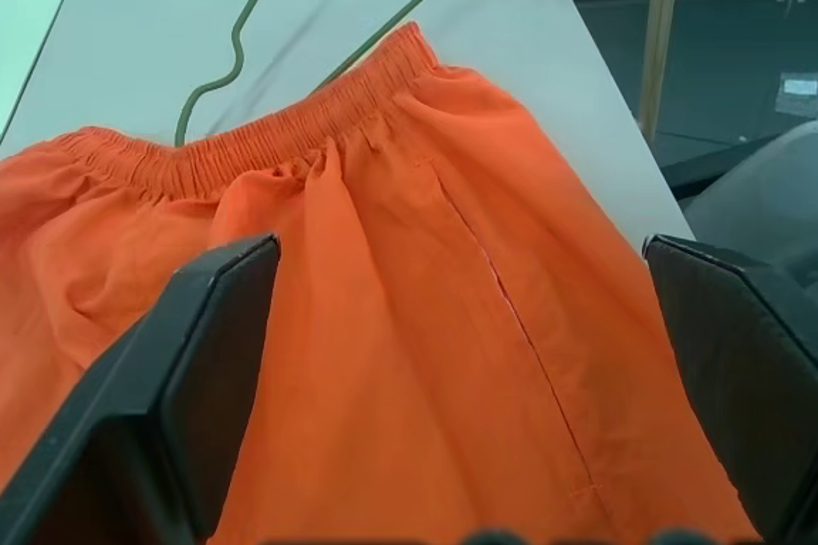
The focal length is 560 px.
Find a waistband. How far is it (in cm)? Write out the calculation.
Location: (192, 171)
Edges: (105, 175), (426, 71)
Size in the image = √((426 - 105)² + (175 - 71)²) = 337 px
Actual size ≈ 18.0 cm
Depth = focal length × actual size / size in the image = 560 × 18.0 / 337 = 29.9 cm
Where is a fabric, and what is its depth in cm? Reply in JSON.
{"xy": [470, 373], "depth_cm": 19.6}
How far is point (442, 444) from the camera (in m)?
0.18
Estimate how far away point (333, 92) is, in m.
0.28
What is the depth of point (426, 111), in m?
0.25
